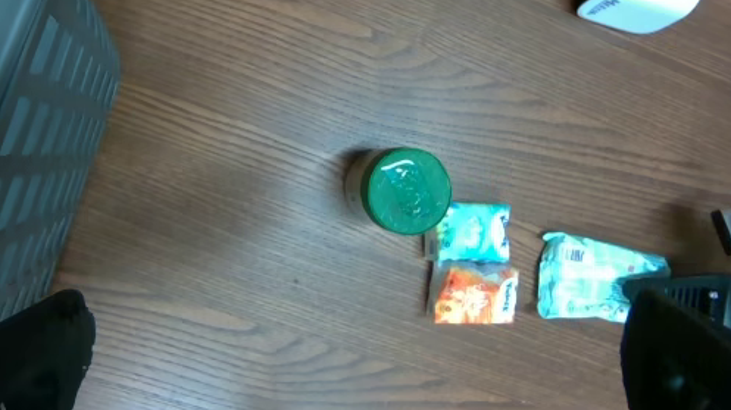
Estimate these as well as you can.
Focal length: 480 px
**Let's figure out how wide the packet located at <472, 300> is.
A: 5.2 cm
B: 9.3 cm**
A: 5.2 cm

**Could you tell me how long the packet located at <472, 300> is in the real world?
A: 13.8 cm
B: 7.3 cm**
B: 7.3 cm

